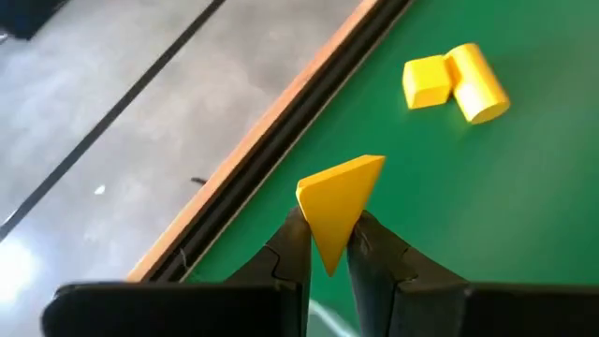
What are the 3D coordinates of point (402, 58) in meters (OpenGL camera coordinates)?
(0.096, 0.106, -0.285)

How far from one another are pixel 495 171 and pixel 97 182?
5.089 feet

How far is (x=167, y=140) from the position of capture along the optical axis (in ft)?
4.39

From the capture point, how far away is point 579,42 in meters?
0.25

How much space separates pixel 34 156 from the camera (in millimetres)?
1507

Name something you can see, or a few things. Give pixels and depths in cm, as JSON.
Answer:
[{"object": "yellow wedge block", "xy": [339, 198], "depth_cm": 8.7}]

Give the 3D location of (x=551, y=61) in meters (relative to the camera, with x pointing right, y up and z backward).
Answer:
(0.211, 0.092, -0.253)

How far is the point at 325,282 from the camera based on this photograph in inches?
9.24

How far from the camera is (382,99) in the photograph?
27.6cm

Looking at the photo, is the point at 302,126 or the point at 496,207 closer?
the point at 496,207

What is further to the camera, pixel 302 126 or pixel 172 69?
pixel 172 69

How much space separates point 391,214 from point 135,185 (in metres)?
1.32

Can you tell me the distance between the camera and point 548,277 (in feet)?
0.67

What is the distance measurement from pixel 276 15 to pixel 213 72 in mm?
409

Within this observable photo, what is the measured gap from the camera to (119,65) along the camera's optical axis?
158.4cm

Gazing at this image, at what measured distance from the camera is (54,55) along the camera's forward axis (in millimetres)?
1740

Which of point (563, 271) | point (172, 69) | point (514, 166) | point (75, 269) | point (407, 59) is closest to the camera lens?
point (563, 271)

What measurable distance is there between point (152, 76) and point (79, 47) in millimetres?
604
